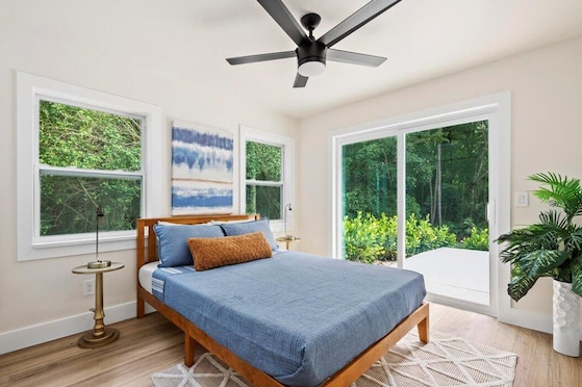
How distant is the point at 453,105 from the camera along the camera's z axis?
3.17 metres

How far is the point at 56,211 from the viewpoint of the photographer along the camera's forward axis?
238 centimetres

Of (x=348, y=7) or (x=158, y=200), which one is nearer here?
(x=348, y=7)

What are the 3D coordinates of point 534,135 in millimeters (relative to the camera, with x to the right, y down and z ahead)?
(2201, -518, 2739)

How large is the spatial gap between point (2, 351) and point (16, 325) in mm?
186

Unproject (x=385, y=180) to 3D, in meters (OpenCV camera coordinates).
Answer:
(1.25, -0.17, 3.86)

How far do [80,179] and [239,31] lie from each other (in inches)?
76.8

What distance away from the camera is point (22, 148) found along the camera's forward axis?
214 centimetres

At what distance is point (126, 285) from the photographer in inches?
106

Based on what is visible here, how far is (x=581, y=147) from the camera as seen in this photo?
2.53 metres

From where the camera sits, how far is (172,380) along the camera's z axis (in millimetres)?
1762

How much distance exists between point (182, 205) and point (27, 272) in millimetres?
1426

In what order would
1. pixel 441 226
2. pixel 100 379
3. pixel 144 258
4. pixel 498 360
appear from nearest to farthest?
pixel 100 379, pixel 498 360, pixel 144 258, pixel 441 226

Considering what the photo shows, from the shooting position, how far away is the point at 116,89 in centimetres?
268

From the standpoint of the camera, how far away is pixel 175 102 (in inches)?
123

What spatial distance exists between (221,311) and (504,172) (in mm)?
2890

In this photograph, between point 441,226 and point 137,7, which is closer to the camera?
point 137,7

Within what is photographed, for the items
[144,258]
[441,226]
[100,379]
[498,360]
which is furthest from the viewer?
[441,226]

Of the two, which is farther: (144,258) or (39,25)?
(144,258)

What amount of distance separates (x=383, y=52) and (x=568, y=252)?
210 centimetres

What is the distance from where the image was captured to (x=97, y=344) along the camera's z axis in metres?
2.14

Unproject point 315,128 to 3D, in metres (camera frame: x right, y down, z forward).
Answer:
(0.37, -1.01, 4.49)

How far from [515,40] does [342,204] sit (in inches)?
101
